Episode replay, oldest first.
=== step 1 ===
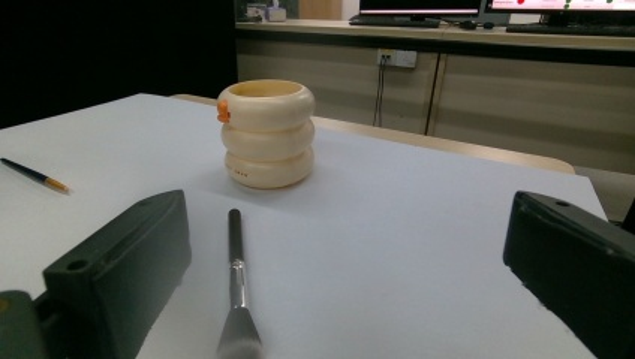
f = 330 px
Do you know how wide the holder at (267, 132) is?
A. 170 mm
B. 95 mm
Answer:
B
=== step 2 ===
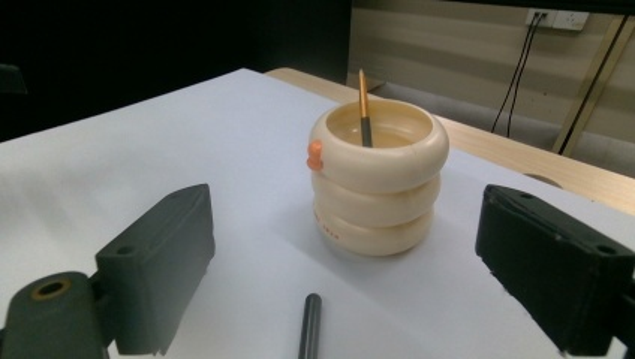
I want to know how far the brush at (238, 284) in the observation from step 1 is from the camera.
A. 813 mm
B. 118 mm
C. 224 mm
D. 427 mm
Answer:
C
